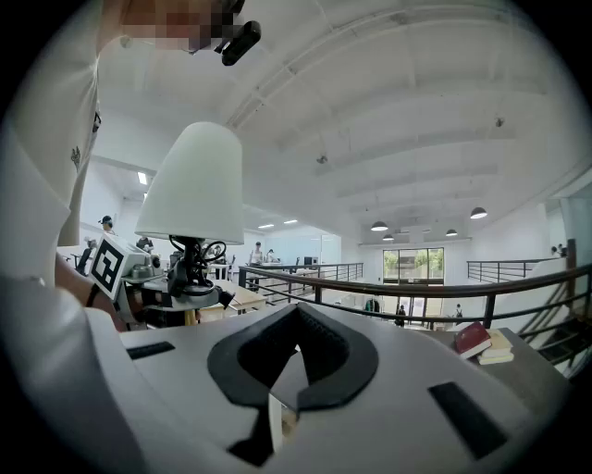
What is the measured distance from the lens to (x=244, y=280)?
2210mm

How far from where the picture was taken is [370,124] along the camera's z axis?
7.050 feet

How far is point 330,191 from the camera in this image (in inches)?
192.18

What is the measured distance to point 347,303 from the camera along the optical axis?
26.563 feet

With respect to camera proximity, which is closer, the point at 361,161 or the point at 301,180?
the point at 361,161

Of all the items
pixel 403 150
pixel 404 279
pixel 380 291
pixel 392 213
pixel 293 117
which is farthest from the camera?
pixel 404 279

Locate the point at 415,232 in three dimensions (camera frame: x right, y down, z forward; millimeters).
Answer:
(5560, -137, 5421)

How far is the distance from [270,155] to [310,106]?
4.857 ft

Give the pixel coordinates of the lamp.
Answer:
[194,184]

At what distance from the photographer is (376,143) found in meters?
2.620

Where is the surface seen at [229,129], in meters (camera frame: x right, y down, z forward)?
(-1.256, -1.977, 2.066)

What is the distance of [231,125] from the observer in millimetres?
1990

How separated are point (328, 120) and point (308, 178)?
2.031 metres

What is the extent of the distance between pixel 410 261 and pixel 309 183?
7207 mm

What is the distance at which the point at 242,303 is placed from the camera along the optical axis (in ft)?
4.110

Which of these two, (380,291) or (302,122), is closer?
(380,291)

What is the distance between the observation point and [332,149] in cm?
298.0

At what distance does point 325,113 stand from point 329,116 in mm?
108
